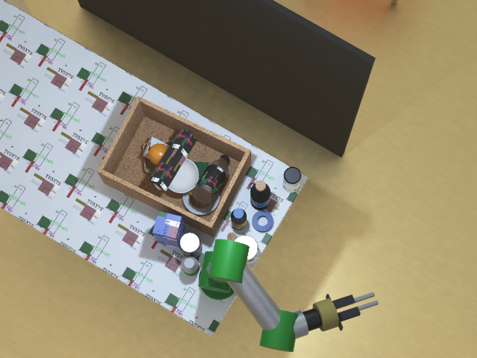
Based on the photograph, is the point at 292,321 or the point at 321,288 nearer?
the point at 292,321

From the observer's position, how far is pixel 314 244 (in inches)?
171.89

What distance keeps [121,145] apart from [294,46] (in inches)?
24.59

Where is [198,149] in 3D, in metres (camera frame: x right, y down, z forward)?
(-0.124, -0.092, 3.529)

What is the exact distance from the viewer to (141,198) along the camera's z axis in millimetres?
3429

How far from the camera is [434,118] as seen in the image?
14.655 ft

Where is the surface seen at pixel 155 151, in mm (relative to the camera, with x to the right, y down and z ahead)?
(-249, -84, 3386)

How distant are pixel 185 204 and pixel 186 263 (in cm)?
21.1

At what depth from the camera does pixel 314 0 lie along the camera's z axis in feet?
15.02

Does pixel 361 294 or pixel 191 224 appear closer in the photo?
pixel 191 224

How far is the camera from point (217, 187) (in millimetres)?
3352

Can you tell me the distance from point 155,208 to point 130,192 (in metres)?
0.11

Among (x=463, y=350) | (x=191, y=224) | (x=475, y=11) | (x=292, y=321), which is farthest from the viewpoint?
(x=475, y=11)

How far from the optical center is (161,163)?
3.33 metres

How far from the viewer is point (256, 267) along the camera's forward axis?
435.0 cm

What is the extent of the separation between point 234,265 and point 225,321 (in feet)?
4.53

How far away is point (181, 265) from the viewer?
11.334ft
